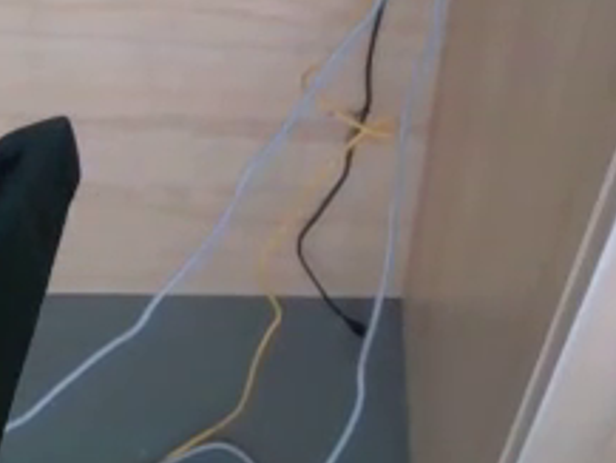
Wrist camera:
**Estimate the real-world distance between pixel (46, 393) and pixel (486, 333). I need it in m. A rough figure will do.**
about 0.7 m

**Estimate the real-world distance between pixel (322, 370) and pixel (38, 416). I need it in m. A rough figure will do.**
about 0.3 m

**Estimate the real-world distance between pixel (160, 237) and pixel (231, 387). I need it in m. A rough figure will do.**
about 0.2 m

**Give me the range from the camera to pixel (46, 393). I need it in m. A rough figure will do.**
about 1.2 m

